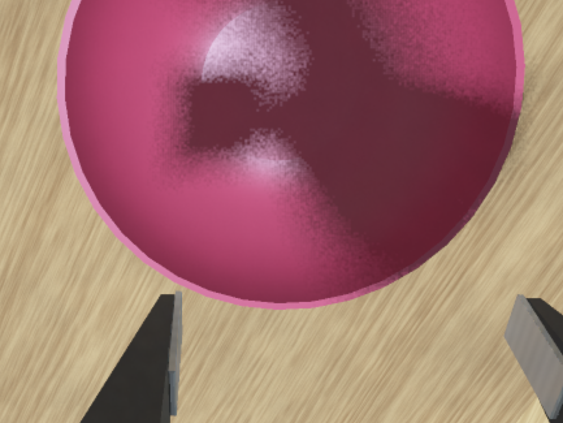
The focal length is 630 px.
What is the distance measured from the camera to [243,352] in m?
0.326

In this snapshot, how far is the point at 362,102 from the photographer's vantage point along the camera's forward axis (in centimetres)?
28.2

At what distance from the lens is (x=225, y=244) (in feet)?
0.914

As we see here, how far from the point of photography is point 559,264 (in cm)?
32.0

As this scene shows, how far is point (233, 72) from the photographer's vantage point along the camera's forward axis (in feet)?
0.899

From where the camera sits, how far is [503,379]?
34.0cm

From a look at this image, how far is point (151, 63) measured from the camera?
264 millimetres

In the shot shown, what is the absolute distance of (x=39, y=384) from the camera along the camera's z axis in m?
0.325
